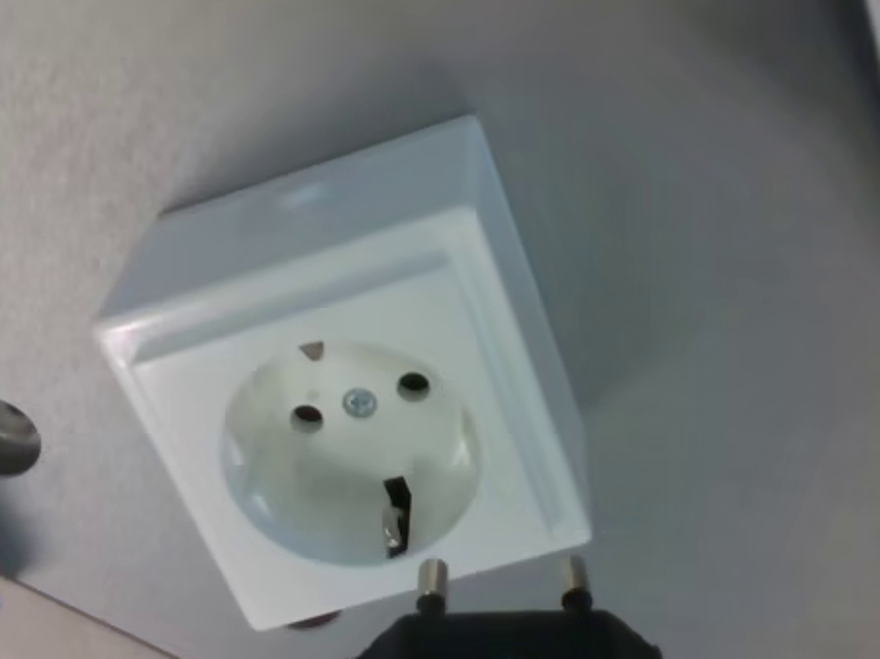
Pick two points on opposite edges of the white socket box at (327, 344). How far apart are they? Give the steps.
Actual span ≈ 7.3 cm
Opposite edges: (274, 181), (408, 589)
Span in the image = √((408 − 274)² + (589 − 181)²) = 429 px
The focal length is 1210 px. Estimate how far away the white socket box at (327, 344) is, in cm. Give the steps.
Distance from the camera = focal length × actual span ÷ span in the image = 1210 × 7.3 ÷ 429 = 20.6 cm
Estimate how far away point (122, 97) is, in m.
0.209
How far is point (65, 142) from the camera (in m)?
0.213
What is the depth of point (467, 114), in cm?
20.8
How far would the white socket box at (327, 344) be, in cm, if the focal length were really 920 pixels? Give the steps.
Distance from the camera = focal length × actual span ÷ span in the image = 920 × 7.3 ÷ 429 = 15.7 cm
